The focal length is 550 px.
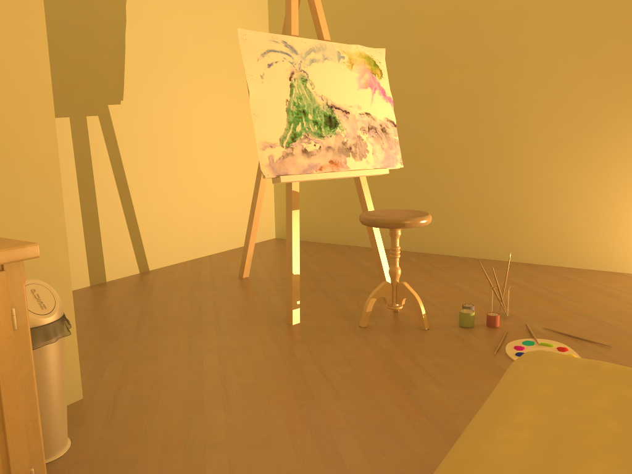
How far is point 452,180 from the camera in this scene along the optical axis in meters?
4.19

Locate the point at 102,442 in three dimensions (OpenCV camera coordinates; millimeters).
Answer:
(-660, 635, 1690)

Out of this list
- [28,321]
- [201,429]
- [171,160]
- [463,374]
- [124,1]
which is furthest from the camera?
[171,160]

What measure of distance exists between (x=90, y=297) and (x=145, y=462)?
6.43ft

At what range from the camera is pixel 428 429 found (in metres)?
1.73

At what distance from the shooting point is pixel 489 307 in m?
2.83

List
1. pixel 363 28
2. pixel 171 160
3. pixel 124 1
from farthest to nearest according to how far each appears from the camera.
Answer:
pixel 363 28
pixel 171 160
pixel 124 1

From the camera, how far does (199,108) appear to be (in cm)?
426

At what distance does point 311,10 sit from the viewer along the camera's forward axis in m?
3.01

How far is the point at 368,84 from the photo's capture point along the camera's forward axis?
10.4ft

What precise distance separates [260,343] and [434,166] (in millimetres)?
2346

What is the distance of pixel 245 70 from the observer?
8.52 feet

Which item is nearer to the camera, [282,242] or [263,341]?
[263,341]

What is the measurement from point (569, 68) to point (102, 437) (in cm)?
350

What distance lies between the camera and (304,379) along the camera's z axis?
2.11 m

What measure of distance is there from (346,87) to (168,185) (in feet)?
5.52

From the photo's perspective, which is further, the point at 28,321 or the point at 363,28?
the point at 363,28

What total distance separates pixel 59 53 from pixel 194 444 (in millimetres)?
2626

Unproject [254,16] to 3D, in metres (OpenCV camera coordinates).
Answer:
(-0.53, -1.90, 4.71)

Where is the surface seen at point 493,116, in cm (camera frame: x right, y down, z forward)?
(128, -87, 395)

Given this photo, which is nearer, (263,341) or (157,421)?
(157,421)

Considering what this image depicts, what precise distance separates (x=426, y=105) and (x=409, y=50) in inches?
17.4

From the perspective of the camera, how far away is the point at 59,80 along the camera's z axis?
3.28 metres
